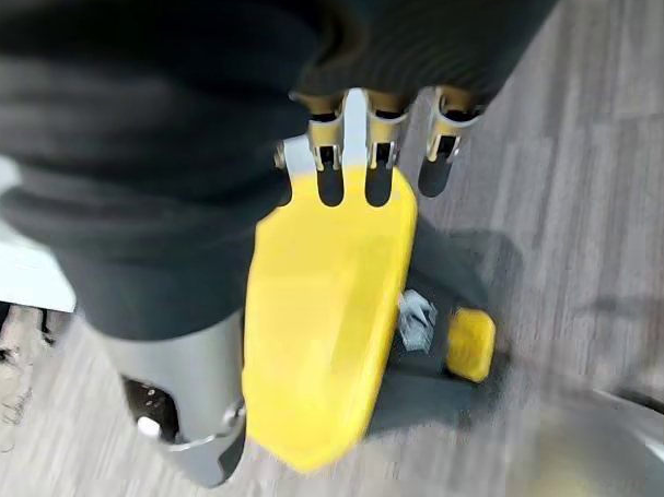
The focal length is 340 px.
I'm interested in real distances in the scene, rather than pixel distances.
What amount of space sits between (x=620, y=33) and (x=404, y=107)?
81.0 cm

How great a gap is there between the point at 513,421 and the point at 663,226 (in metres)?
0.360

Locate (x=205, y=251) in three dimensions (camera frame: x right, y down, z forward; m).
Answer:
(-0.022, 0.001, 0.058)

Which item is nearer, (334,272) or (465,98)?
(465,98)

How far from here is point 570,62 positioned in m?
0.696

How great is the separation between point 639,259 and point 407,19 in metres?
0.646

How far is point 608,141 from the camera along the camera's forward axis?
24.04 inches

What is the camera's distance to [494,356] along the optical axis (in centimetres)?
58.8

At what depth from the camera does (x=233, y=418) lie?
84mm

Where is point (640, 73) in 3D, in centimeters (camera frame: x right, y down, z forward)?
(51.7, -29.3, 61.7)

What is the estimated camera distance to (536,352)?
558mm

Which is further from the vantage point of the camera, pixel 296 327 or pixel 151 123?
pixel 296 327

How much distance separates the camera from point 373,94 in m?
0.111

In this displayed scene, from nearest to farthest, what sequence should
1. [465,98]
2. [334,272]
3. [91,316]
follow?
[91,316]
[465,98]
[334,272]

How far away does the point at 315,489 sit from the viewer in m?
0.693

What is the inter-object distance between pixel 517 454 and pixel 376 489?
259 millimetres

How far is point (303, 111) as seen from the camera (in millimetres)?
65

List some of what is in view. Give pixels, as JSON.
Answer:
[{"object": "can", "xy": [324, 307]}]
